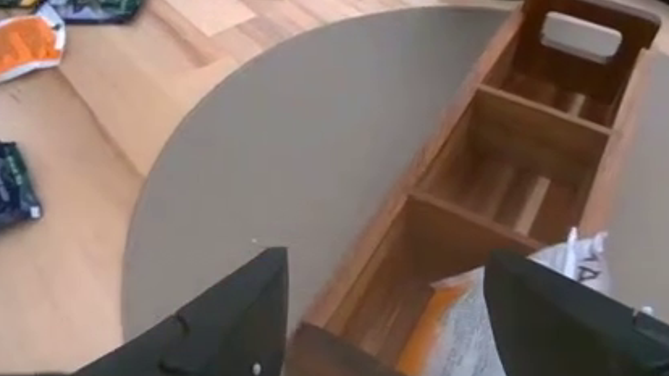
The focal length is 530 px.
Q1. gripper pushed 22 cm where it points... still short of the wooden tray at 506,179?
A1. No

Q2. Could you tell me how far to the left or right the wooden tray at 506,179 is from the fingers?
A2. Right 7.4 cm

